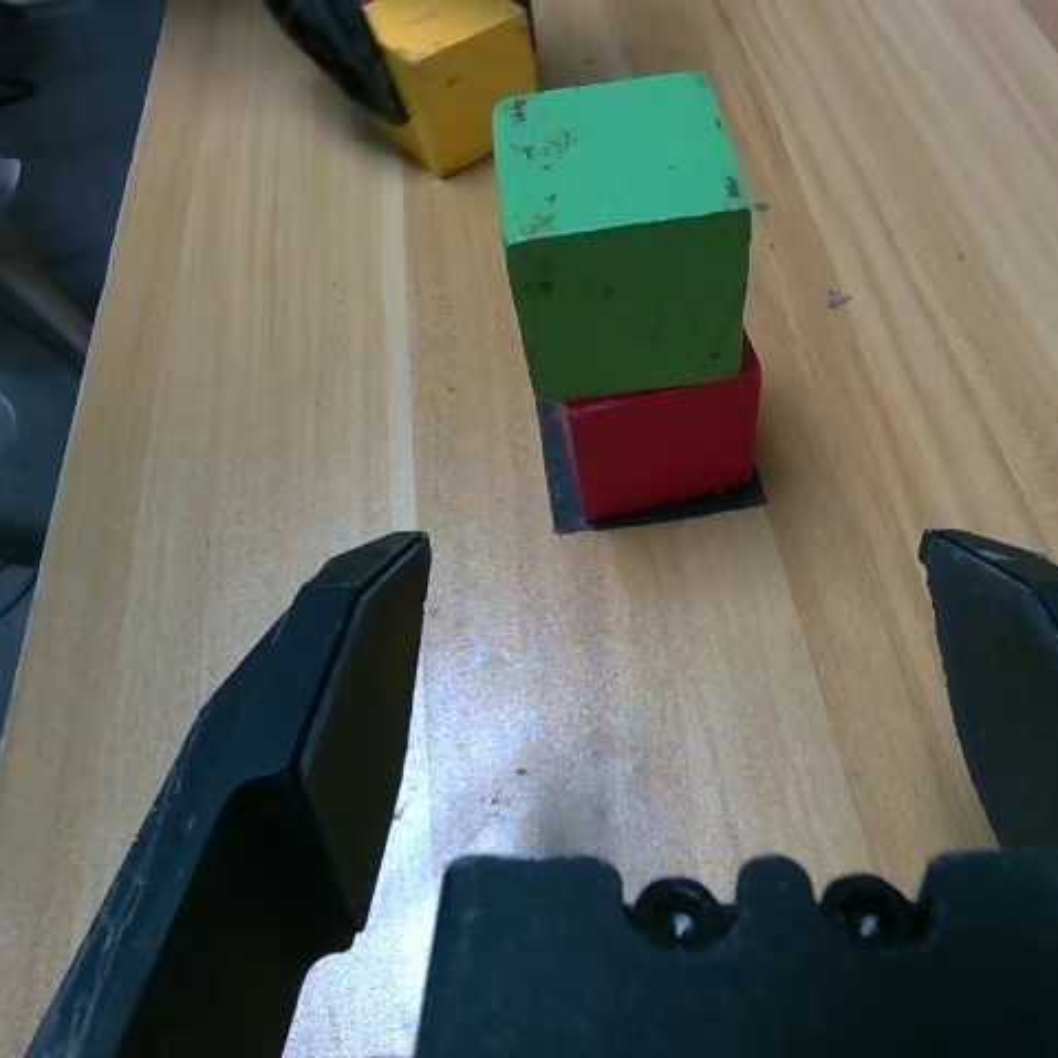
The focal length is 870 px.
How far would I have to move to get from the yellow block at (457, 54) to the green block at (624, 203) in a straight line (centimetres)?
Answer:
~14.2 centimetres
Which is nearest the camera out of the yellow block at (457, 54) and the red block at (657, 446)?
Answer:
the red block
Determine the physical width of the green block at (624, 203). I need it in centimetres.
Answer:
~3.9 centimetres
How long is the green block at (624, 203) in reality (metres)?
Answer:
~0.054 metres
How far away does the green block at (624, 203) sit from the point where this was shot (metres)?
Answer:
~0.138 metres
